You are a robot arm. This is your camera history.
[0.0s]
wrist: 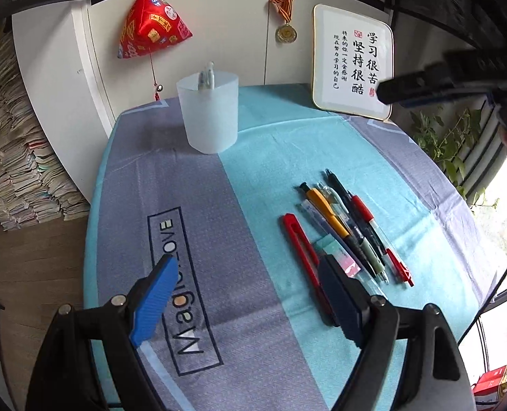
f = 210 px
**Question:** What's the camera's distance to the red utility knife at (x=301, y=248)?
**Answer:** 19.1 cm.

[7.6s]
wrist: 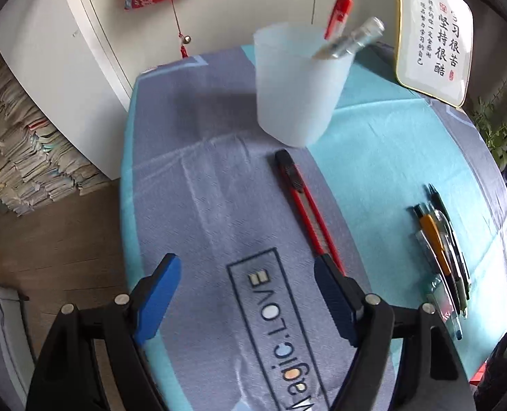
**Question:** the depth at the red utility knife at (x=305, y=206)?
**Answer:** 16.5 cm.

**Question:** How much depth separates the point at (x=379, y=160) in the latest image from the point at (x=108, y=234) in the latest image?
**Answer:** 51.3 cm.

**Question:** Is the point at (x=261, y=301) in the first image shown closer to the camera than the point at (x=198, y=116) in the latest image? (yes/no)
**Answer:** Yes.

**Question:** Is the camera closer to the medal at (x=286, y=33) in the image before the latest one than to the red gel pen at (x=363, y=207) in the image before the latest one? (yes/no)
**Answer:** No.

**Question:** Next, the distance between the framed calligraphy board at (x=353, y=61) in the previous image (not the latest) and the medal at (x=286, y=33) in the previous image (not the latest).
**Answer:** 30.9 cm.

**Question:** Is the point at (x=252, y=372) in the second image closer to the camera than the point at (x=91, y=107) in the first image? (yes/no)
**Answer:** Yes.

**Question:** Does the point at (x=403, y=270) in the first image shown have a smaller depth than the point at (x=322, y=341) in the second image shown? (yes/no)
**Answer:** No.

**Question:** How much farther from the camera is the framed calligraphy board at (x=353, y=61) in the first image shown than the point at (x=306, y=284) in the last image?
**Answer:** 17.1 cm.

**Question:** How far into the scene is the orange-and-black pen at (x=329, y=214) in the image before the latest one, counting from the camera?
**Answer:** 21.3 cm.

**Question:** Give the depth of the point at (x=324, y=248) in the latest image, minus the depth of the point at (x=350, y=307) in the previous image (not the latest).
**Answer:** 8.0 cm.

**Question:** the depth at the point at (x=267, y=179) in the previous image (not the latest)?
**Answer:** 25.0 cm.

